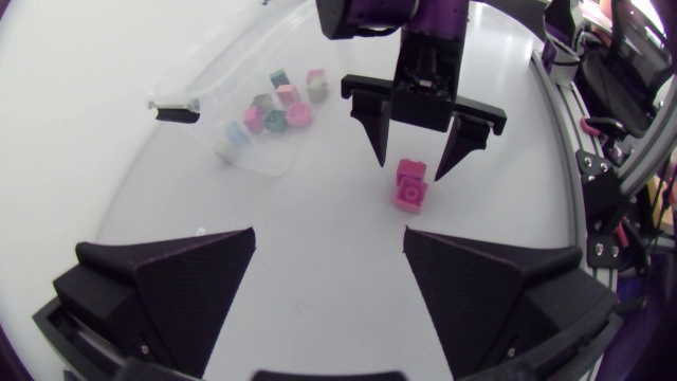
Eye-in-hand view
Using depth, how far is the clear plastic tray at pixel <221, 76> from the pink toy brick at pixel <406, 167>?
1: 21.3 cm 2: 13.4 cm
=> 1
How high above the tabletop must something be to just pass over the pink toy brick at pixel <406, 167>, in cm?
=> 3.1 cm.
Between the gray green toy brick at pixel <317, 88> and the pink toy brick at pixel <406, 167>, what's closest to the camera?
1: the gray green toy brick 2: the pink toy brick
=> 2
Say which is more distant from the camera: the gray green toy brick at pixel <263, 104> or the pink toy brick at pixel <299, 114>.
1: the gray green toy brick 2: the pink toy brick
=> 2
